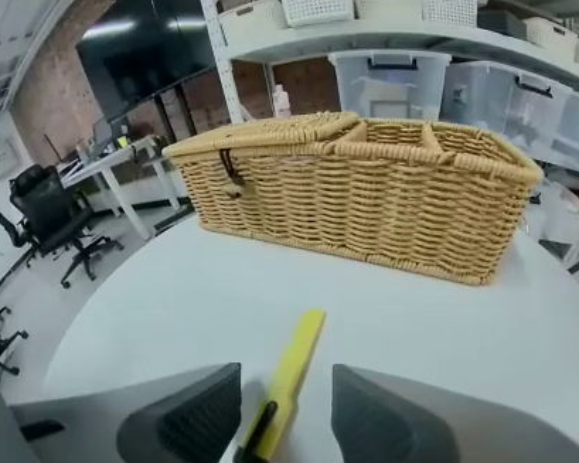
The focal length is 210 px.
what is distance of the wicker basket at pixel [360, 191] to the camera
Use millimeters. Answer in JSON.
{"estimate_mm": 140}

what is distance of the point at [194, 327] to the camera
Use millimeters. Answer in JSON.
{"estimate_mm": 136}

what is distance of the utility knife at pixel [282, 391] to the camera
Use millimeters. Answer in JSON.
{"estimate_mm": 90}

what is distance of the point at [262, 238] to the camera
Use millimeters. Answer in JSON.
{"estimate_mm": 211}

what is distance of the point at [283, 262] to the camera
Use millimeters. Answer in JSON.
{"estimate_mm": 181}

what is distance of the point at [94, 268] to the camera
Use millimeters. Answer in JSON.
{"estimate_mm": 1506}

